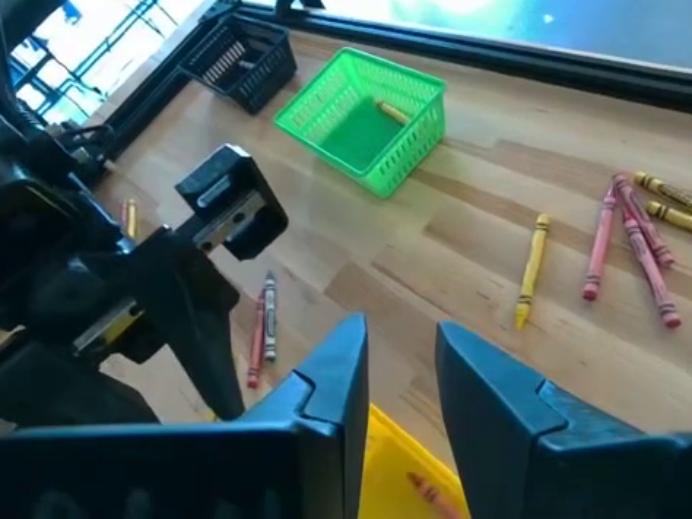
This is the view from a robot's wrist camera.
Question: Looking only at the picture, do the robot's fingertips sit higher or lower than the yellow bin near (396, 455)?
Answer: higher

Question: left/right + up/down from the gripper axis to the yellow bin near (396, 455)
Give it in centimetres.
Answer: 0.8 to the right and 18.3 down

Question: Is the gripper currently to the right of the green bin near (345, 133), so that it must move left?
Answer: yes

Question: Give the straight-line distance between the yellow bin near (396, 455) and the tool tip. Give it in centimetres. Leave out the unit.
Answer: 24.1

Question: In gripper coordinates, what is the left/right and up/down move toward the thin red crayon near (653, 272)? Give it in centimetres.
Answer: 17.6 to the right and 6.3 down

